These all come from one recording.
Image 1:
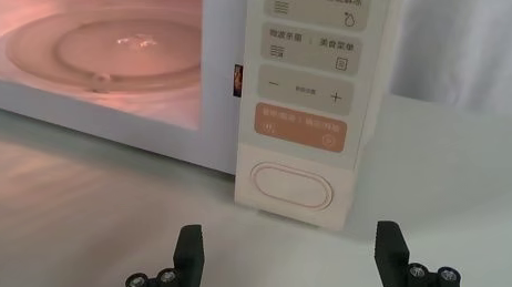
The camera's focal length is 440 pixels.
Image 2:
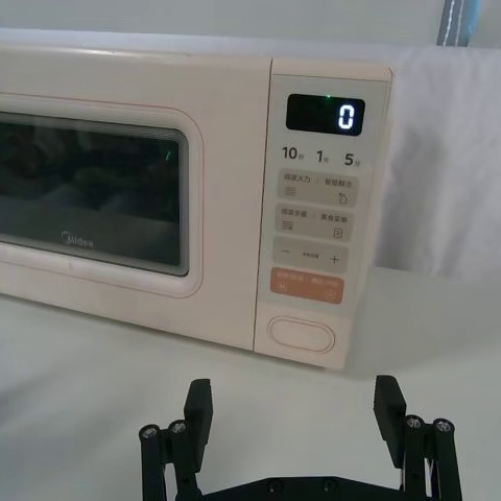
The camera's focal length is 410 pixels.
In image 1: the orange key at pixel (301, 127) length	5.8 centimeters.
